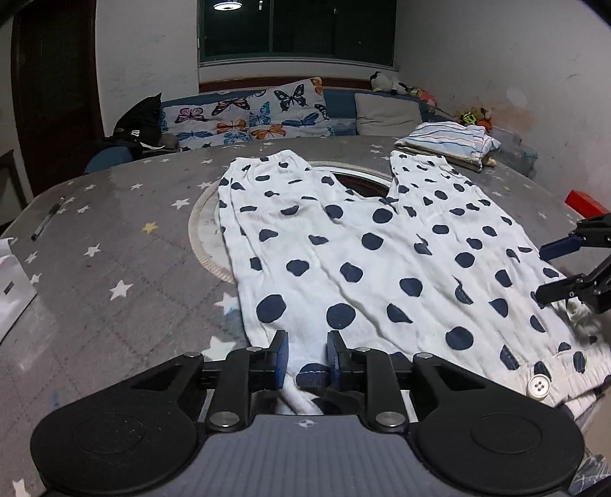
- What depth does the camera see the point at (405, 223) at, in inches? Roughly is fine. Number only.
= 11
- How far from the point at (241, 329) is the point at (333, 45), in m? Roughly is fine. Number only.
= 3.11
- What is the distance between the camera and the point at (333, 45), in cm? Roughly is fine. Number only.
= 224
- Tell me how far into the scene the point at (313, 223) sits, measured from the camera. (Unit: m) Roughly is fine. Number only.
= 0.29
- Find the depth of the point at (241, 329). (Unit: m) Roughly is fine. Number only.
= 0.19
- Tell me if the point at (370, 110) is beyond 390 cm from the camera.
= No
